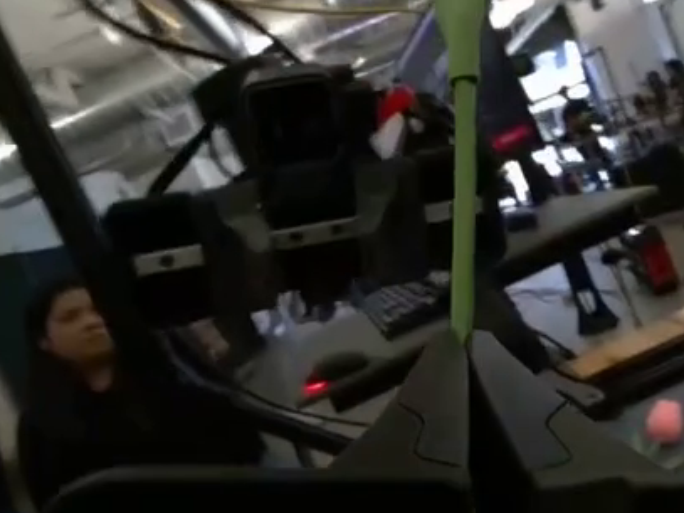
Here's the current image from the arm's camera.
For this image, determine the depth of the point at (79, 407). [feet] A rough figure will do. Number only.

4

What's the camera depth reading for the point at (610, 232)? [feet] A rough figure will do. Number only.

3

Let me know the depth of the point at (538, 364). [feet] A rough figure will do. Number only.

2

